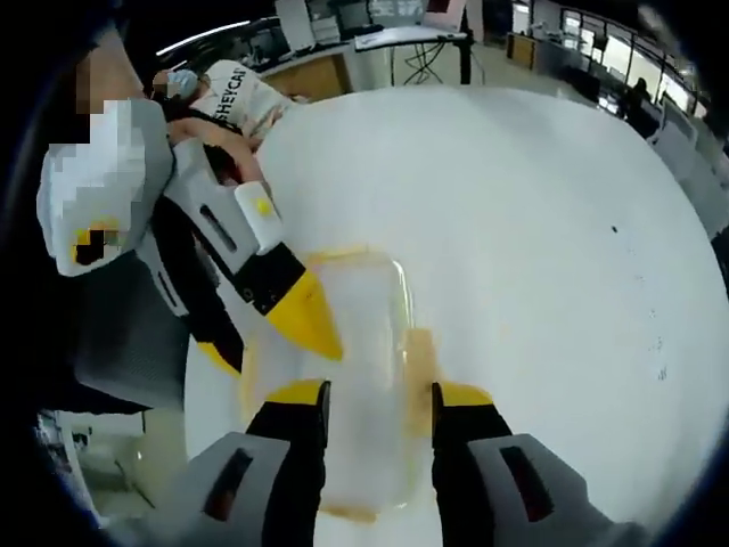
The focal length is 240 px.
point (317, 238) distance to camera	0.272 metres
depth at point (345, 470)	0.159 metres
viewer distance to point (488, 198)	0.256 metres
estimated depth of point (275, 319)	0.105 metres
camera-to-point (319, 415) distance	0.078 metres
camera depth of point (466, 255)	0.229 metres
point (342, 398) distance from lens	0.190 metres
